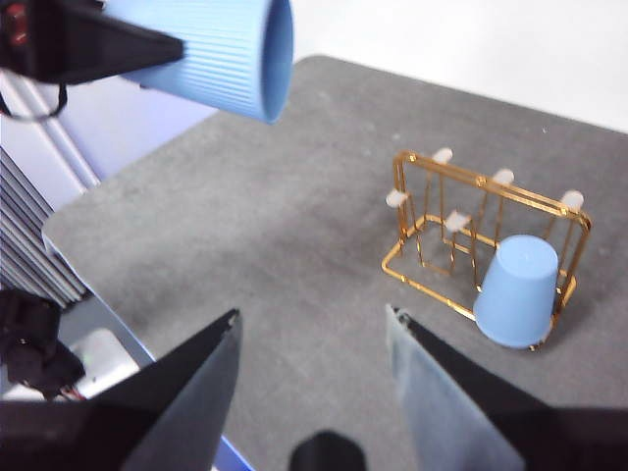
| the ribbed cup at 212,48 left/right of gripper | left |
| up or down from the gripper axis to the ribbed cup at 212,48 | up |
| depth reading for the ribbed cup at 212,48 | 255 millimeters |
